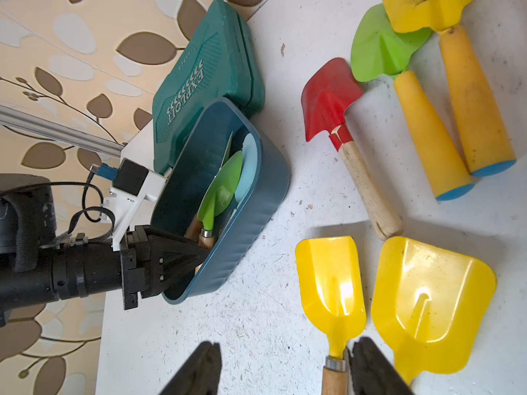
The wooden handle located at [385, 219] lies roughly 14.4 cm from the fingertips.
